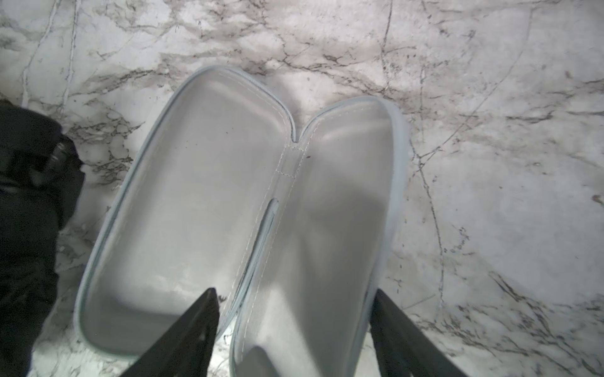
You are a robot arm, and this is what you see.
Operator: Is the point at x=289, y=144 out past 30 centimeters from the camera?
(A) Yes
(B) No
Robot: B
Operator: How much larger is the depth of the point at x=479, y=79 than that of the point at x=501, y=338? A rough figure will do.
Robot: 4 centimeters
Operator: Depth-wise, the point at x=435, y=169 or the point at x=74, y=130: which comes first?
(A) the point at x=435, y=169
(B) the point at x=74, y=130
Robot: A
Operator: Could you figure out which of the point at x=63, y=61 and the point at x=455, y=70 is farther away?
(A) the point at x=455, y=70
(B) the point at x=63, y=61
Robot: B
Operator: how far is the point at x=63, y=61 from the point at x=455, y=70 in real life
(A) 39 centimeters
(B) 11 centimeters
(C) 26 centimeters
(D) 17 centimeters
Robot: A
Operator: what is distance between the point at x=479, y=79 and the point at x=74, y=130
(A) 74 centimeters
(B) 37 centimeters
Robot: B
